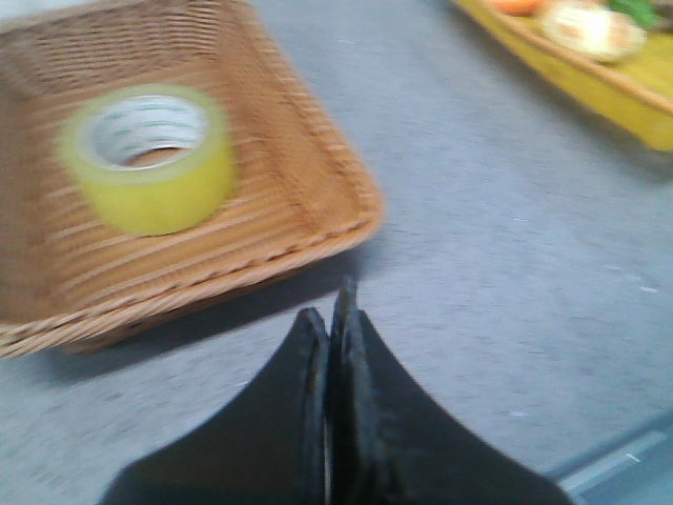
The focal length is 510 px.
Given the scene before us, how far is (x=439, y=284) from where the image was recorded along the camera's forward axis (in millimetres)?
352

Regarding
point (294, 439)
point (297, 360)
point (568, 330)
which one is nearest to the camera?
point (294, 439)

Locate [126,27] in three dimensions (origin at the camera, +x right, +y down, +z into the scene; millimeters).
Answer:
(-193, -184, 476)

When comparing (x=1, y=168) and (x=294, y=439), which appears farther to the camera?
(x=1, y=168)

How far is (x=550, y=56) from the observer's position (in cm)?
43.6

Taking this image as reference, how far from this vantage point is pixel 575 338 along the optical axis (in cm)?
32.5

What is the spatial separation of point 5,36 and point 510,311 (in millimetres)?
462

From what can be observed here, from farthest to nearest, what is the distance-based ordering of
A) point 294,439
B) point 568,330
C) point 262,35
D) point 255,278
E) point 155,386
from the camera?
point 262,35 → point 568,330 → point 155,386 → point 255,278 → point 294,439

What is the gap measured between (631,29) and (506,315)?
1.061ft

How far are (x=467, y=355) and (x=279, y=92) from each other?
0.785 ft

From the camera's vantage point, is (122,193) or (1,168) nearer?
(122,193)

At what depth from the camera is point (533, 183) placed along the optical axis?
1.364 ft

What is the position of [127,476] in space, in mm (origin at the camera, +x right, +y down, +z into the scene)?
(-23, 27, 56)

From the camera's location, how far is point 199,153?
345mm

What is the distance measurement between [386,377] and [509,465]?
2.7cm

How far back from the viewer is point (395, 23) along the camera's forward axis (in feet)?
1.926

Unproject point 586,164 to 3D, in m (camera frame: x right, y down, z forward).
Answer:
(0.205, -0.053, 0.428)

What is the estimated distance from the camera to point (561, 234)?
1.249 feet

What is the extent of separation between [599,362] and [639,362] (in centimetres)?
2.4

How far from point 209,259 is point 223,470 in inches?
12.04

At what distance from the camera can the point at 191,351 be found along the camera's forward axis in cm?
32.0

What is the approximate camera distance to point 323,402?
9.4 cm

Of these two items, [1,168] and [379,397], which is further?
[1,168]
